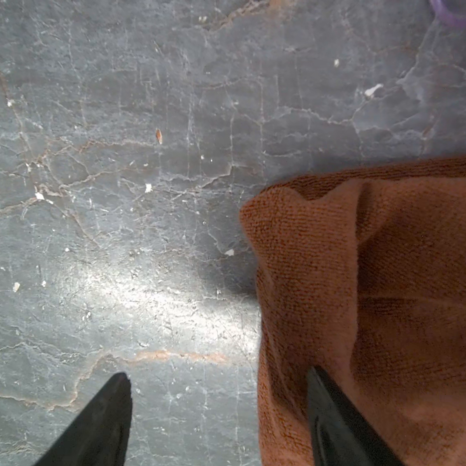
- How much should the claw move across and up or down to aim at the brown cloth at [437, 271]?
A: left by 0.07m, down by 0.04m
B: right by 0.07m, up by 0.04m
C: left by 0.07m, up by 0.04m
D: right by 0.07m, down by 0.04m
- B
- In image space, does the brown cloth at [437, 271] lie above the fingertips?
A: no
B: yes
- B
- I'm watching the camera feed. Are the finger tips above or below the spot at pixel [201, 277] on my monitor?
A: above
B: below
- B
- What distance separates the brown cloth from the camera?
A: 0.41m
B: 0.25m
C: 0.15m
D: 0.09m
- D
